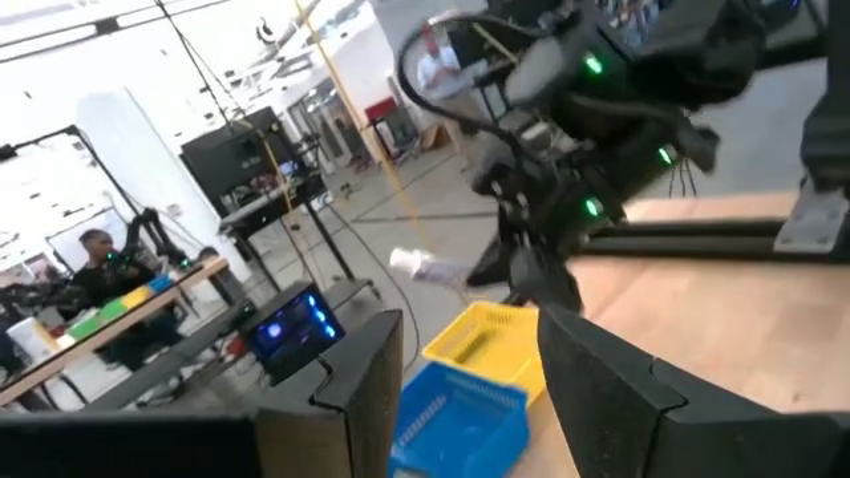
<question>Give the along-axis distance from the fingertip plane to the bottle at <429, 270>.</question>
<answer>I'd say 25.2 centimetres.</answer>
<question>Would you say the bottle at <429, 270> is left or right of the gripper?</question>
<answer>That's left.</answer>
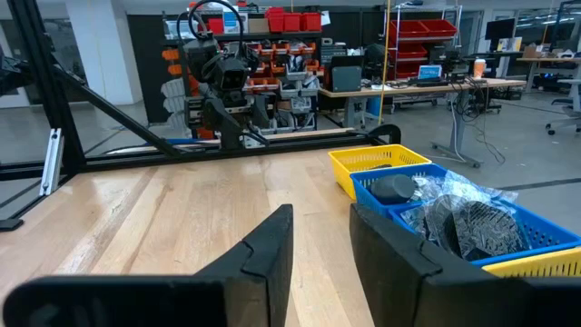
<question>Give the along-axis distance from the fingertip plane to the blue plastic bin at <551, 239>.</question>
<answer>I'd say 16.4 centimetres.</answer>
<question>Would you say the blue plastic bin at <551, 239> is left or right of the gripper?</question>
<answer>That's right.</answer>
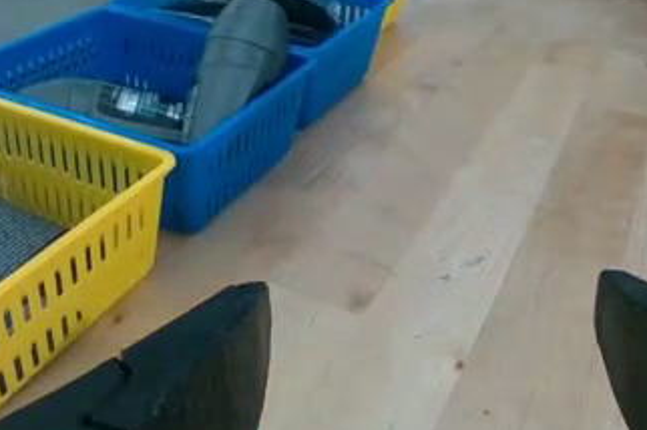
<question>Give the along-axis distance from the fingertip plane to the blue bin at <121, 47>.</question>
<answer>I'd say 29.8 centimetres.</answer>
<question>Would you say the blue bin at <121, 47> is left or right of the gripper?</question>
<answer>That's left.</answer>
